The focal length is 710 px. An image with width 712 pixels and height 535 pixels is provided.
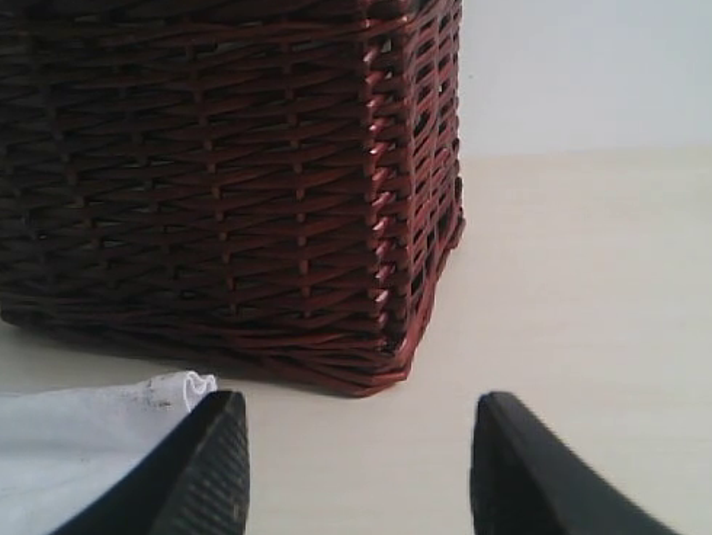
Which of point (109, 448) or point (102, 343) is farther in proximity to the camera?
point (102, 343)

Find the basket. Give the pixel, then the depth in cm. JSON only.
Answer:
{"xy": [188, 141], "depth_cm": 35.8}

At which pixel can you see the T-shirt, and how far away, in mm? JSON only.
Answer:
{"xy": [28, 448], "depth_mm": 379}

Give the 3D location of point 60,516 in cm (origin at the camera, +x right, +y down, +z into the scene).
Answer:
(-13.9, 11.7, 34.5)

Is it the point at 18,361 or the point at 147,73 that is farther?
the point at 18,361

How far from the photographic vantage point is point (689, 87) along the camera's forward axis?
0.65m

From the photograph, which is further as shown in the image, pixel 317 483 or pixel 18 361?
pixel 18 361

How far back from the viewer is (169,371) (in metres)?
0.44

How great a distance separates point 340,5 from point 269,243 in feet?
0.43

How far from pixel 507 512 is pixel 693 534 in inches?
10.72

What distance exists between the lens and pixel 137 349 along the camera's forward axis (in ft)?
1.50

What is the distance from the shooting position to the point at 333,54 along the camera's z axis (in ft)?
1.03

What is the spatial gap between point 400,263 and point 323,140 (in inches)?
3.22

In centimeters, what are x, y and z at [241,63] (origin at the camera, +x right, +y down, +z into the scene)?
(-5.2, -9.4, 32.7)

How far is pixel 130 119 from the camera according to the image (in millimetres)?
361

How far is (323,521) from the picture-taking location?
1.113 ft

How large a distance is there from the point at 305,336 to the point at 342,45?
16.8 centimetres

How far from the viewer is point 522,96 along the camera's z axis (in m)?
0.66

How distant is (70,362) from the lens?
45.0 centimetres
